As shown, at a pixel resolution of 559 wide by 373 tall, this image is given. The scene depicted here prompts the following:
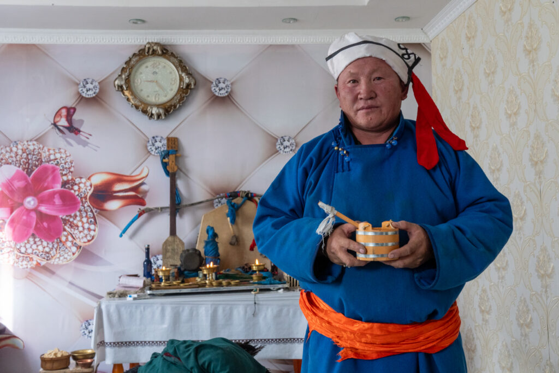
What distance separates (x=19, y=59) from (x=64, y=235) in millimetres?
1224

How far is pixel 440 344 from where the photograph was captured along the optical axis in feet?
4.14

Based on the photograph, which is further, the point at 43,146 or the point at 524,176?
the point at 43,146

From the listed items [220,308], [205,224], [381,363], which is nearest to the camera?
[381,363]

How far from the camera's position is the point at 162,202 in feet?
11.8

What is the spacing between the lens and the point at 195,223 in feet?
11.8

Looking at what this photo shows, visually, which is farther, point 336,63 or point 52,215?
point 52,215

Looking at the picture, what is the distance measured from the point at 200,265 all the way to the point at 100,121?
47.8 inches

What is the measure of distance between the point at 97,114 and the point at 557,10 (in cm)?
278

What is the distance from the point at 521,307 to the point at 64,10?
296 centimetres

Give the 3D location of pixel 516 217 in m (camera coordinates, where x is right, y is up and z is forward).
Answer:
(1.11, -0.14, 2.47)

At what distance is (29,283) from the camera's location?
139 inches

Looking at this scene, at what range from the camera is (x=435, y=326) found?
4.16 ft

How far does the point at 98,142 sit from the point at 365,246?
2.83m

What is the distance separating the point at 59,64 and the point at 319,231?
297cm

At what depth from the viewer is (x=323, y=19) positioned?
11.1 ft

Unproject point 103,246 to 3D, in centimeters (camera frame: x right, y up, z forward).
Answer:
(-119, -40, 356)

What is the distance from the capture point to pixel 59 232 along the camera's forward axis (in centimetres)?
352

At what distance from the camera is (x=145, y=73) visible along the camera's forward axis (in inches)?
140

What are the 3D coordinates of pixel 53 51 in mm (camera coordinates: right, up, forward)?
(-1529, 915, 3559)

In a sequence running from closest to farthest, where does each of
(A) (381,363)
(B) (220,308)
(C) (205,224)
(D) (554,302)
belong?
(A) (381,363) < (D) (554,302) < (B) (220,308) < (C) (205,224)

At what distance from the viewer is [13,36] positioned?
3520mm

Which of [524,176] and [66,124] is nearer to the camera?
[524,176]
